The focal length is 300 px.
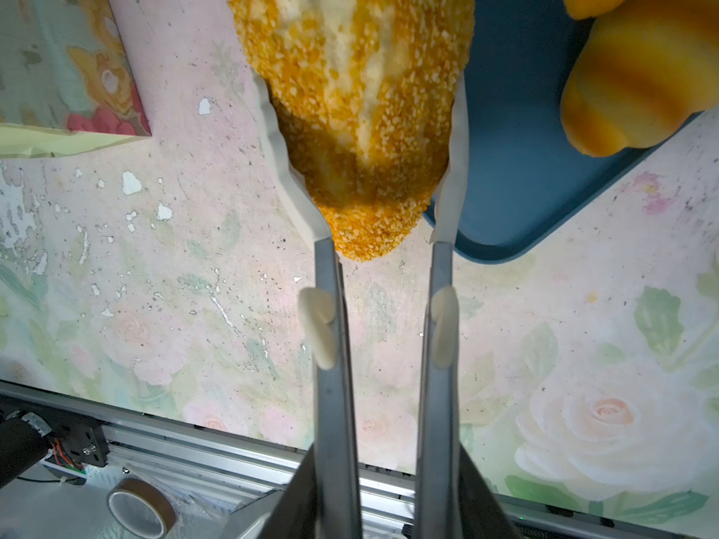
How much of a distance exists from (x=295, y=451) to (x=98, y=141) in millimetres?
317

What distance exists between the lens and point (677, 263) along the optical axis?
182mm

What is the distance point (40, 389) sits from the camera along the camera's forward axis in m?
0.433

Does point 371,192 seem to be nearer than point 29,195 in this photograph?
Yes

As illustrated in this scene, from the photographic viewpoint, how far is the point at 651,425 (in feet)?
0.706

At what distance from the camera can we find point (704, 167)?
165 millimetres

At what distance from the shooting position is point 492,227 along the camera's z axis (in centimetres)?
20.5

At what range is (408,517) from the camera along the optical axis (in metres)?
0.309

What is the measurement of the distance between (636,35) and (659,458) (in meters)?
0.284

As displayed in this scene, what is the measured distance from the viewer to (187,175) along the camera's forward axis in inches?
10.41

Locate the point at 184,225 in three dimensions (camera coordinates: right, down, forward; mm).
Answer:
(-151, -35, 280)

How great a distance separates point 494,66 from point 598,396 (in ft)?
0.770

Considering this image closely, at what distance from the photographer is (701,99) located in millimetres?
127

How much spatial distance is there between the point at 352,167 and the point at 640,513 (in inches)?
14.41

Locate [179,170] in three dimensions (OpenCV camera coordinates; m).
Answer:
(-0.145, -0.075, 0.264)

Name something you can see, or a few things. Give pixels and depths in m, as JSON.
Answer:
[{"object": "striped roll", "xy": [658, 74], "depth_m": 0.126}]

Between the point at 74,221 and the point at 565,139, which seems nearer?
the point at 565,139

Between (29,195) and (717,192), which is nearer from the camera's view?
(717,192)
